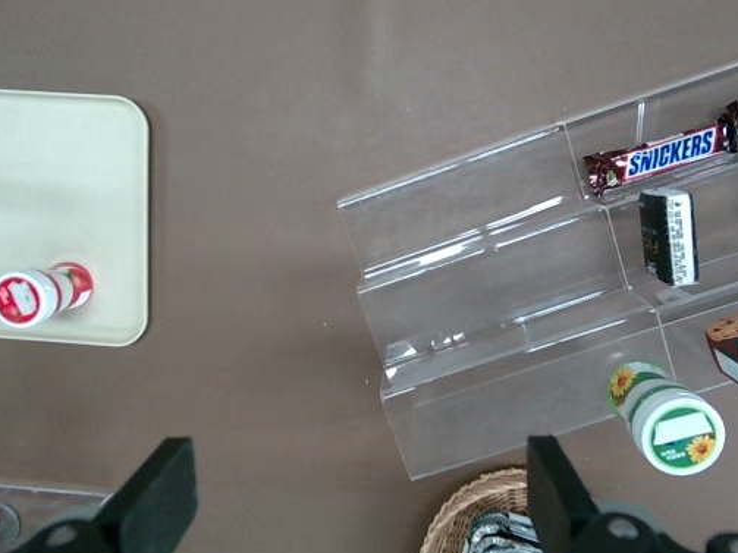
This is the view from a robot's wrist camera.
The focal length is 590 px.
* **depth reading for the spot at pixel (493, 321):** 23 inches
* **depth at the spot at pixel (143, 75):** 23 inches
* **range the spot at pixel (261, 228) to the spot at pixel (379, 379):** 8 inches
